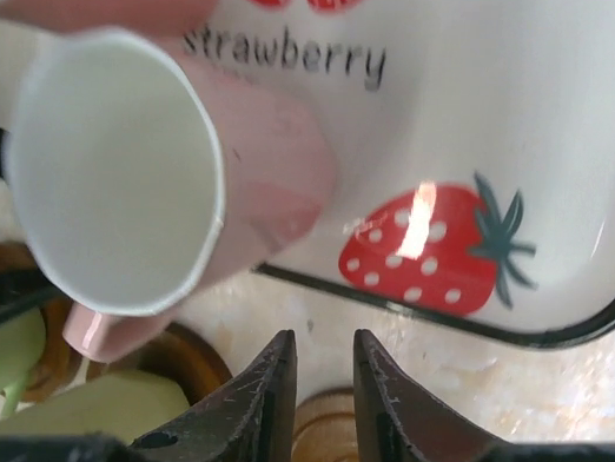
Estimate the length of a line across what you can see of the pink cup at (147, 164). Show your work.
Real size ≈ 8.1 cm
Endpoints: (63, 40), (223, 278)
Size in pixels = √((223 - 63)² + (278 - 40)²) = 287 px
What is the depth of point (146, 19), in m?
0.217
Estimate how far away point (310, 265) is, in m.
0.255
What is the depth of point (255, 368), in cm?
10.9
